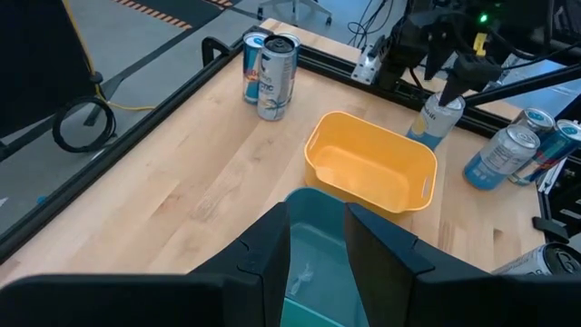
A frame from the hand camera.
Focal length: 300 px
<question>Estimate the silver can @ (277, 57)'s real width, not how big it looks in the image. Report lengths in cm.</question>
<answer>Around 6 cm across.</answer>
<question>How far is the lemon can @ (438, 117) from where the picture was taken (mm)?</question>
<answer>It's about 536 mm away.</answer>
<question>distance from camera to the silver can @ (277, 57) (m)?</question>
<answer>The camera is 0.50 m from the silver can @ (277, 57).</answer>
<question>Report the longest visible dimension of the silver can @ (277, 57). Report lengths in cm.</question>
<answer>Around 16 cm, longest side.</answer>
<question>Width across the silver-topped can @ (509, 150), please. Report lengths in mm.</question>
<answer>roughly 63 mm</answer>
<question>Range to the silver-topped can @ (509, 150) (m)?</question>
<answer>Looks like 0.50 m.</answer>
